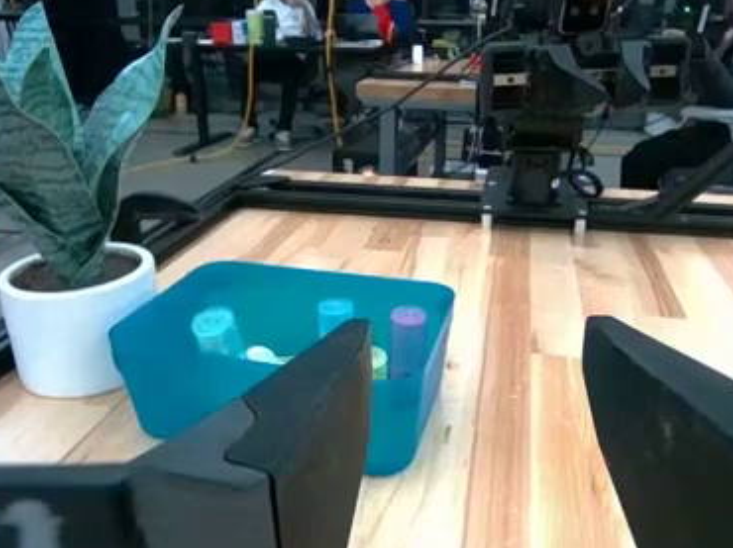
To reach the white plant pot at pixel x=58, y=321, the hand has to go left.
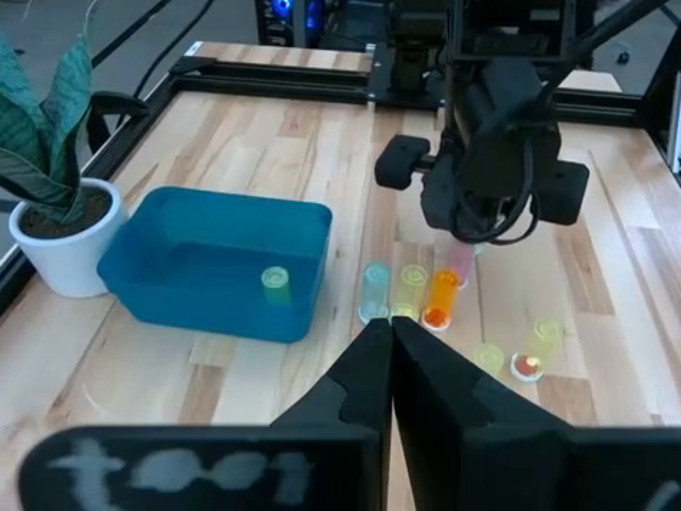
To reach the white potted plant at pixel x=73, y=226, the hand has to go left.
